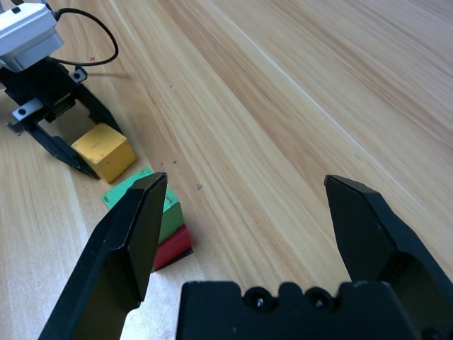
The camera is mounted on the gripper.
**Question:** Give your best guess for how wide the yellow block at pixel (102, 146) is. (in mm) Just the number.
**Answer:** 53

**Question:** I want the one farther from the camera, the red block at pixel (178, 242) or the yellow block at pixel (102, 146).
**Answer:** yellow block

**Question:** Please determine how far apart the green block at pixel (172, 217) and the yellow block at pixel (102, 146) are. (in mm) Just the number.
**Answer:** 121

